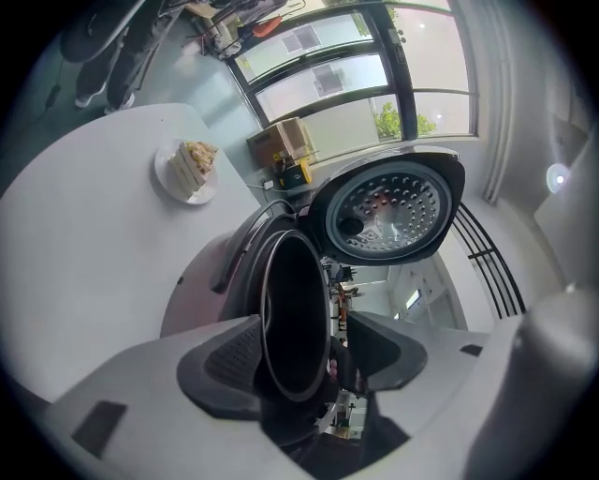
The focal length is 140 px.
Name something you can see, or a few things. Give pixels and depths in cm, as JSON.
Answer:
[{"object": "inner pot", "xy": [294, 319], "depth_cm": 27.4}]

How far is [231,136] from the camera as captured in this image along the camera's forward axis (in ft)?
4.62

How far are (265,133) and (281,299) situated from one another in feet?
6.80

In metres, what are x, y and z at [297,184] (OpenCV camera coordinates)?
(-0.094, -1.029, 2.357)

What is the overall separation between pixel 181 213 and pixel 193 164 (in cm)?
9.1

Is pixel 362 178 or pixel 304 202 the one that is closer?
pixel 362 178

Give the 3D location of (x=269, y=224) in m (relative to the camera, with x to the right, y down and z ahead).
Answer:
(-0.038, -0.021, 0.158)

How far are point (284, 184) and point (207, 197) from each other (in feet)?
7.63

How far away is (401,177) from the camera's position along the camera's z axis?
163mm

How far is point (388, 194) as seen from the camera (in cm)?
19.2

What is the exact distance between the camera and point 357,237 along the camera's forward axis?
278 millimetres

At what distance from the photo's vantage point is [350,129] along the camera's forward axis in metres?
2.05

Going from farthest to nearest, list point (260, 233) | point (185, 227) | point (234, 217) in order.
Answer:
point (234, 217)
point (185, 227)
point (260, 233)

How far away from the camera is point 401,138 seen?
6.497 ft

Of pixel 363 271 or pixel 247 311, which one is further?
pixel 363 271

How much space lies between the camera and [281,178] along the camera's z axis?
232.0 cm

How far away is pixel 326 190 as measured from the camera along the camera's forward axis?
0.630ft

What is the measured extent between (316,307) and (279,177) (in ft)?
8.00
